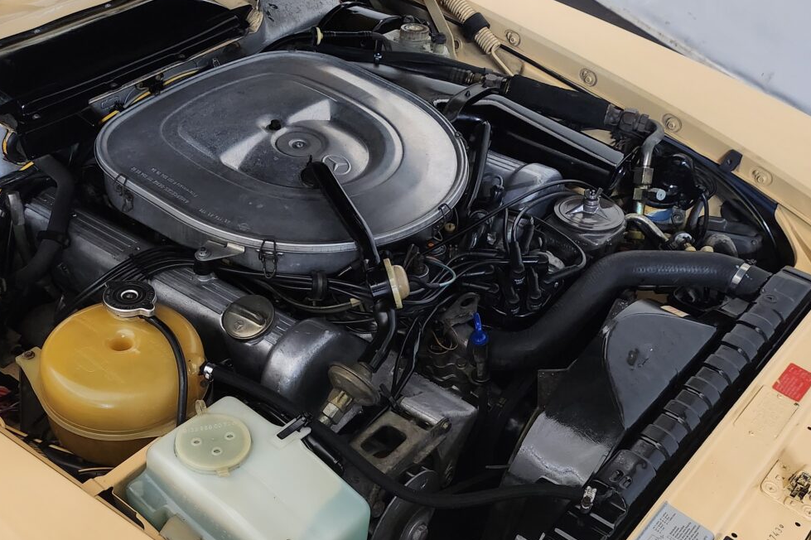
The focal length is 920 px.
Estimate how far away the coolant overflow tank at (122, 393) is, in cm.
116.6
